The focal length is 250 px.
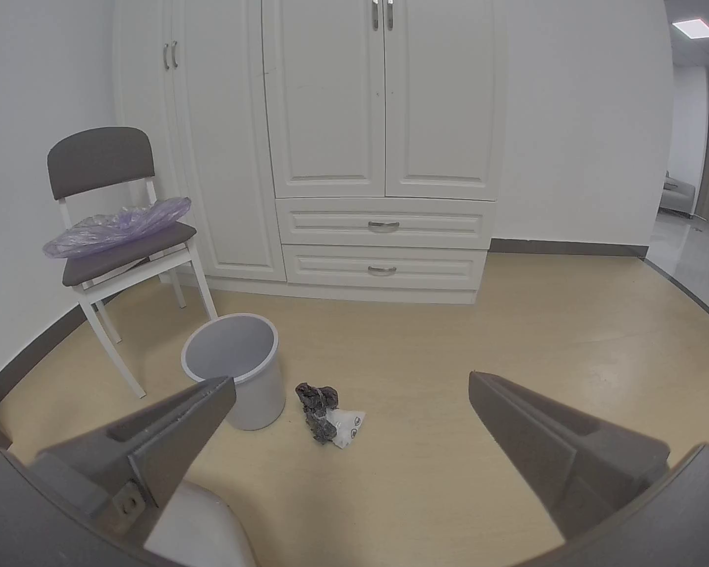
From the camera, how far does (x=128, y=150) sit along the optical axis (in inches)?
24.81

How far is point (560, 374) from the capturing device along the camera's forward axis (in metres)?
0.689

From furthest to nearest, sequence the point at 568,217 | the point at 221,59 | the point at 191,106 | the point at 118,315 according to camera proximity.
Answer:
the point at 568,217
the point at 118,315
the point at 191,106
the point at 221,59

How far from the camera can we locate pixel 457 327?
0.930m

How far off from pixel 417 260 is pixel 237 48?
3.300 ft

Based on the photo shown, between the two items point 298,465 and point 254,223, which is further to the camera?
point 254,223

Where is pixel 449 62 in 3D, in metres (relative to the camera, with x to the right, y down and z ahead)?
(0.296, -0.656, 0.573)

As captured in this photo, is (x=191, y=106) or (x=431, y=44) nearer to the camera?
(x=431, y=44)

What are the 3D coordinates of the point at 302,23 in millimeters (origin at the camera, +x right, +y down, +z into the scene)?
(-162, -803, 541)

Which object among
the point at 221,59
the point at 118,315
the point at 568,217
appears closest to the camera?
the point at 221,59

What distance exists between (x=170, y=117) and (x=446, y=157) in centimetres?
105.8

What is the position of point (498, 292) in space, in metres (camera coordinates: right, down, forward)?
(0.673, 0.055, 1.104)

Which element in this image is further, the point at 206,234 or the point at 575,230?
the point at 575,230

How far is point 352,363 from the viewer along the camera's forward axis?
80.6cm

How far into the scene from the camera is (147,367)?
0.730 m

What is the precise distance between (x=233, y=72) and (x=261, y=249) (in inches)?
26.90

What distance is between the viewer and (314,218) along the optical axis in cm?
90.0

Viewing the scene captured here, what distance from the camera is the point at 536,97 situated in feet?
3.166

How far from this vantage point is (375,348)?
0.858m

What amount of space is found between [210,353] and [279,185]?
60.0cm

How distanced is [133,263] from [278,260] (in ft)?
1.784

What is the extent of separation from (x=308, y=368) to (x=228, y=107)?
3.056ft

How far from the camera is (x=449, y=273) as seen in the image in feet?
3.144
